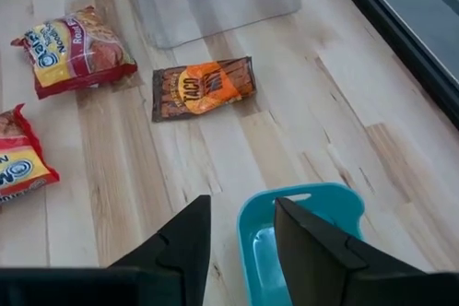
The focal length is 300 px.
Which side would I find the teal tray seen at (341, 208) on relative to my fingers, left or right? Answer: right
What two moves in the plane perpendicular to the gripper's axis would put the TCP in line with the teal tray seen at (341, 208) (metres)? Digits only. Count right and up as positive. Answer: (0.097, -0.076)
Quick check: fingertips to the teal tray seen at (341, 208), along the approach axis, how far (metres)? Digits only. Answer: 0.130
